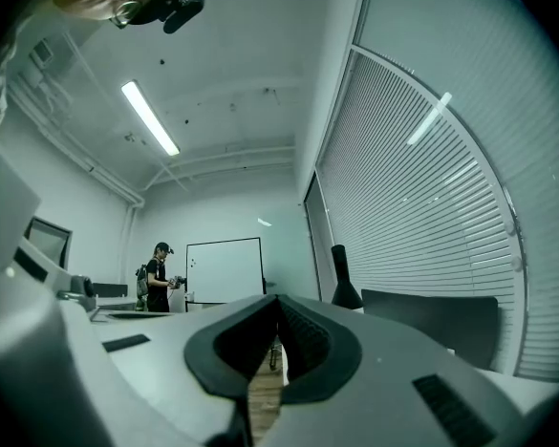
Question: Compute the depth of the lamp seen at (344, 278) in camera coordinates. Use centimeters. A rough figure will do.
Answer: 46

Question: How long would a straight line from the point at (158, 205) to the lamp seen at (344, 278) be? Use centimeters. A rough figure will do.
Answer: 372

Question: The point at (276, 271) — depth? Use centimeters. A rough figure will do.
Answer: 214

Question: How far off is the point at (241, 231) from whoever took this picture? Use centimeters. A rough figure will do.
Answer: 240

Question: From where this photo was taken, how far away is the point at (302, 99)? Use centimeters. A rough figure will do.
Answer: 157

